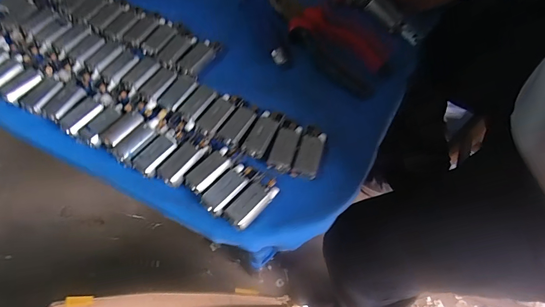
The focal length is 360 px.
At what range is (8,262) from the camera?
33.01 inches

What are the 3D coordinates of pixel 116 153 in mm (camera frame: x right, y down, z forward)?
(-121, 0, 278)

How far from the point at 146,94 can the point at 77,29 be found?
10.8cm

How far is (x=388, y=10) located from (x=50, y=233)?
2.958ft

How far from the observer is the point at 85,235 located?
33.59 inches

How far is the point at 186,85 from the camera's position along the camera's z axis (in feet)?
1.03

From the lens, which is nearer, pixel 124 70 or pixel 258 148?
pixel 258 148

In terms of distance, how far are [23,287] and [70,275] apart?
4.48 inches

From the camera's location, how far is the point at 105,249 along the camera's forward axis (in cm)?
82.3

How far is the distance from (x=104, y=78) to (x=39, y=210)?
2.477ft

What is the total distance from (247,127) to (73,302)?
0.55 meters

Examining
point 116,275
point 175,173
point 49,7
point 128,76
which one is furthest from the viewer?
point 116,275

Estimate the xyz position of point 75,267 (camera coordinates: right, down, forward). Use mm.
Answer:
(-450, 261, 821)

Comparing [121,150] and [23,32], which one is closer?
[121,150]

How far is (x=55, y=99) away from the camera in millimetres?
301

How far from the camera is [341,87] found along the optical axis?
330 mm

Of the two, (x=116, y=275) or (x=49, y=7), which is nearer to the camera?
(x=49, y=7)

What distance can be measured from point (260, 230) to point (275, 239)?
0.01m

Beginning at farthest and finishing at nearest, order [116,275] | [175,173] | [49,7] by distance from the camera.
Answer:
[116,275] > [49,7] > [175,173]

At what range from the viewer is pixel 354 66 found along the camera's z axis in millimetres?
334

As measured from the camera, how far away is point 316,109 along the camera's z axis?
1.038ft

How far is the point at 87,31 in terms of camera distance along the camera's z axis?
33.8 cm

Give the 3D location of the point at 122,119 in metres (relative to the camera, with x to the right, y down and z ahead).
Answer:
(-0.121, -0.027, 0.289)
